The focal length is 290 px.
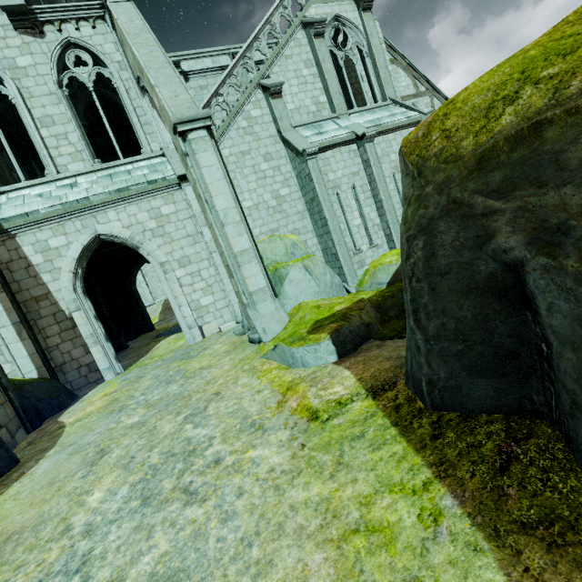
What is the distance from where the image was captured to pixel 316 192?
1259cm

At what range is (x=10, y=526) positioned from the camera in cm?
376

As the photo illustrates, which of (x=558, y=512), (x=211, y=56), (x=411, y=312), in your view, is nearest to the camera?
(x=558, y=512)

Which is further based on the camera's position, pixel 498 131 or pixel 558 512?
pixel 498 131

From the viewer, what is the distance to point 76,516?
3477 mm

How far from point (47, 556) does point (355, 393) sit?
372 cm

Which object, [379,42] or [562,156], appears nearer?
[562,156]

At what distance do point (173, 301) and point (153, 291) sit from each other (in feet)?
121

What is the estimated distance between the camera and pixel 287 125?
43.4ft

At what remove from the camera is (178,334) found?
14945mm

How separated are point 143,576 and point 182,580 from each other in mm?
423

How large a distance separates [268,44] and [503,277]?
18.7 m

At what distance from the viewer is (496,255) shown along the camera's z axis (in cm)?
242

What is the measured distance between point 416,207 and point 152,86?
345 inches

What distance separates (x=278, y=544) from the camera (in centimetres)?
223

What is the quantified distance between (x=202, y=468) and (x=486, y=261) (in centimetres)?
375

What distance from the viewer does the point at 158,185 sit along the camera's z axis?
34.3 feet

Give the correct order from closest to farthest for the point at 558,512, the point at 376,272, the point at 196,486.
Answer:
the point at 558,512
the point at 196,486
the point at 376,272

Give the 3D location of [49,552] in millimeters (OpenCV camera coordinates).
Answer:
(-2534, 2744, 3055)

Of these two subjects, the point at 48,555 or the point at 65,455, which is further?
the point at 65,455

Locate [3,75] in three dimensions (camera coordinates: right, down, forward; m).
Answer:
(-9.50, -7.13, 9.60)

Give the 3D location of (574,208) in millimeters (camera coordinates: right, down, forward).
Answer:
(1858, -540, 1908)

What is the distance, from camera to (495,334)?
101 inches
